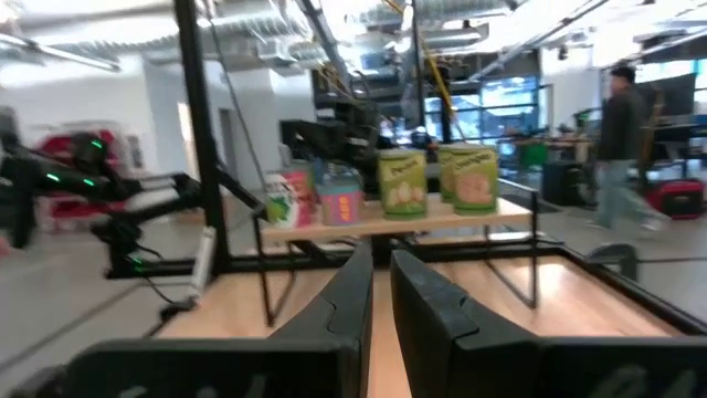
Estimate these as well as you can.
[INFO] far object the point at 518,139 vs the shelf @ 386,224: The point at 518,139.
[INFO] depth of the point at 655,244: 3.03 m.
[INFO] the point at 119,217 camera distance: 0.79 m.
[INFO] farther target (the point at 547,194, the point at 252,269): The point at 547,194.
